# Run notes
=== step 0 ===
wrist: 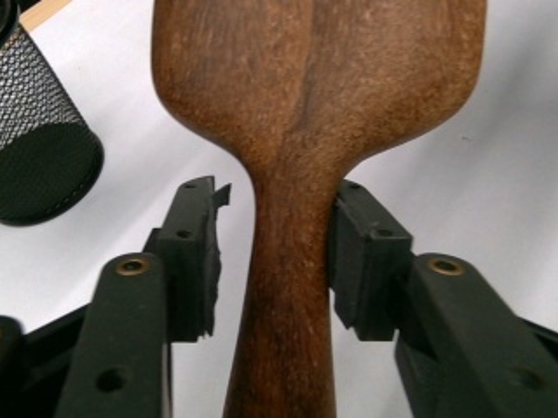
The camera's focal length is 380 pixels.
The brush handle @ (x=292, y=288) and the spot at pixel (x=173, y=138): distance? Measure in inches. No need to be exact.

7 inches

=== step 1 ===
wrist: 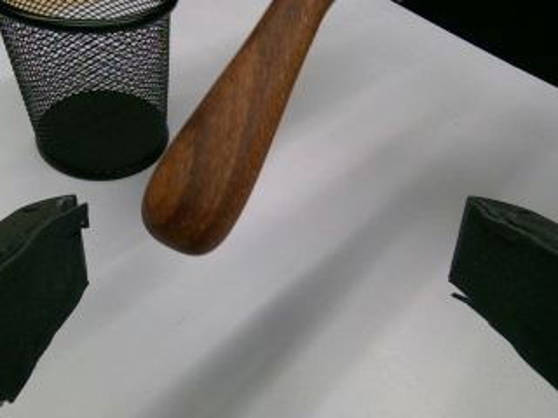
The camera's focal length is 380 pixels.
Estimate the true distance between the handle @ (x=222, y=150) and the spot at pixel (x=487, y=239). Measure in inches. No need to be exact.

3 inches

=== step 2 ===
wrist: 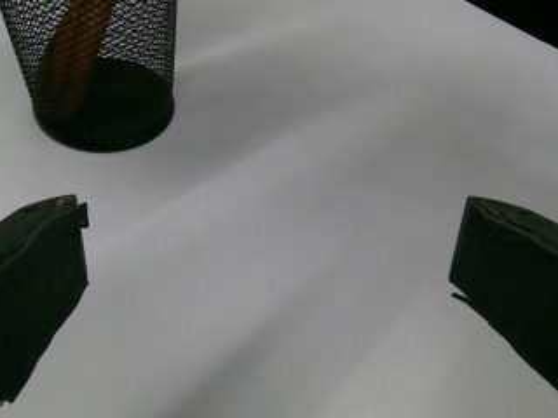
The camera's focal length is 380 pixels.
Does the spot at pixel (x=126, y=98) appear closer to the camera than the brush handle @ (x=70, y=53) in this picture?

No

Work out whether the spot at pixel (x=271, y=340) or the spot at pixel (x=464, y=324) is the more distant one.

The spot at pixel (x=464, y=324)

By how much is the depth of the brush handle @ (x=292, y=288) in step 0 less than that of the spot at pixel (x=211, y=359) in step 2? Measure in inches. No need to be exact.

3 inches

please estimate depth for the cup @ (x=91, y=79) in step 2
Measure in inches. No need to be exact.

7 inches

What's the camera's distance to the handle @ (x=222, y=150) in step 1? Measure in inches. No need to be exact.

4 inches

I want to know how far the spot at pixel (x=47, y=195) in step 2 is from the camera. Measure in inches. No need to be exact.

7 inches

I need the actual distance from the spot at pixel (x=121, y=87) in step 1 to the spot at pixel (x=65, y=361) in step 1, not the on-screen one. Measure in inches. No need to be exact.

5 inches

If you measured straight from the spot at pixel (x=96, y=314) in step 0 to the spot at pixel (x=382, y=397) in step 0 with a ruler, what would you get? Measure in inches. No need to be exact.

5 inches

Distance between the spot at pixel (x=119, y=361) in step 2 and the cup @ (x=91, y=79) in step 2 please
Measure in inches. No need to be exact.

5 inches

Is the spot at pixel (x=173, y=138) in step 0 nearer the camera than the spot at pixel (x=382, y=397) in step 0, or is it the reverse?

The spot at pixel (x=382, y=397) in step 0

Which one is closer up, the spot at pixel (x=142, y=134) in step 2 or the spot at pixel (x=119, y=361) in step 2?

The spot at pixel (x=119, y=361) in step 2

